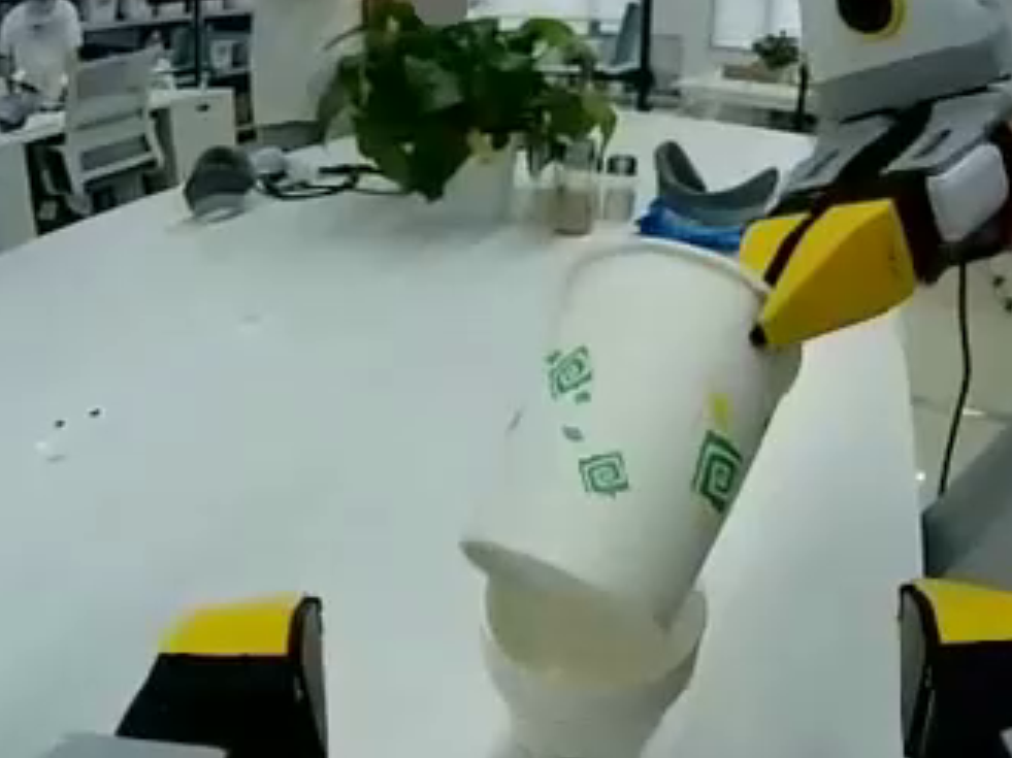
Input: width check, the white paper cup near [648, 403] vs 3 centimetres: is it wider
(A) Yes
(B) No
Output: A
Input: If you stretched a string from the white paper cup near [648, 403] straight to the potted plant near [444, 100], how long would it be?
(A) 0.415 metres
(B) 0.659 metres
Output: B
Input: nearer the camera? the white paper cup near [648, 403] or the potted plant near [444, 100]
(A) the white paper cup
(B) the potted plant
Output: A
